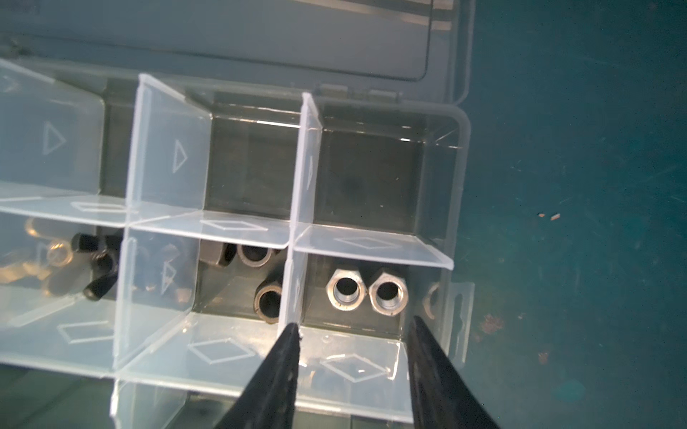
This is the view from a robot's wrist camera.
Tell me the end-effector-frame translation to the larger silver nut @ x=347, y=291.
Left by 2 mm, down by 28 mm, forward by 56 mm.

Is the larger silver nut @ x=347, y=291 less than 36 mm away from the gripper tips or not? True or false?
False.

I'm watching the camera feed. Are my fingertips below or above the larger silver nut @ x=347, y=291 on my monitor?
Below.

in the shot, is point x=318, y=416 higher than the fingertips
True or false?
False.

